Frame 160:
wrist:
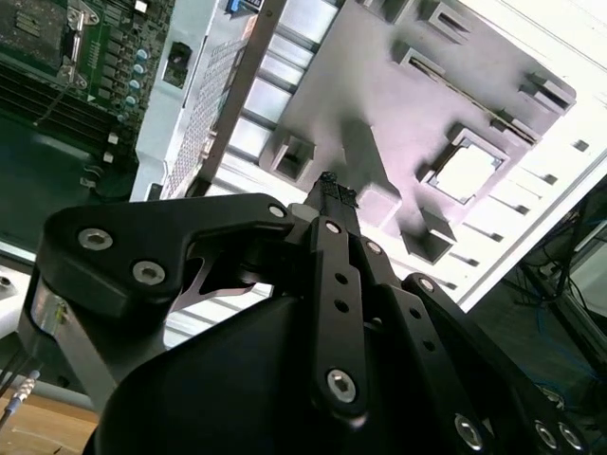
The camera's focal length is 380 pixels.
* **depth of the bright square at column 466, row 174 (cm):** 35.4
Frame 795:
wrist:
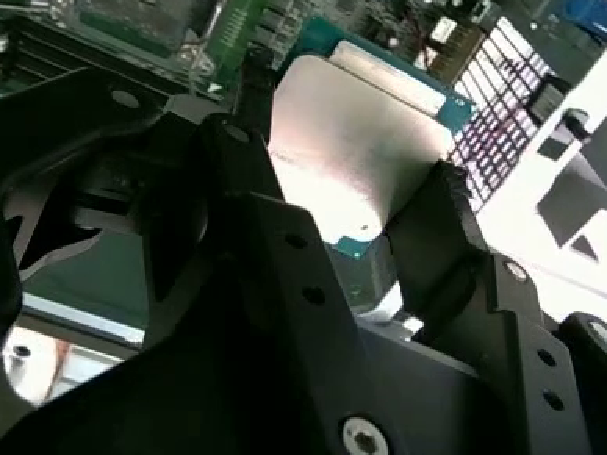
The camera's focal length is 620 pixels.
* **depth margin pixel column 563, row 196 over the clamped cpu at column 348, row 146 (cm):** 25.8
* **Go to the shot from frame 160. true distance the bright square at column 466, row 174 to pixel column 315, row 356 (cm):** 33.3
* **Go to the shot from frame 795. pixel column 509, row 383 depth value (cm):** 8.6
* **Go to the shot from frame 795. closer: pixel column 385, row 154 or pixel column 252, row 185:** pixel column 252, row 185
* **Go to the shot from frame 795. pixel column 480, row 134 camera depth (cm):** 26.5
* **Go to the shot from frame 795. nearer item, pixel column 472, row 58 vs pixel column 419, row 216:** pixel column 419, row 216
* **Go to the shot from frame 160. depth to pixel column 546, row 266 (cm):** 138.0
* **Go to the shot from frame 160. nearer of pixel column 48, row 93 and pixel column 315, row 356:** pixel column 315, row 356
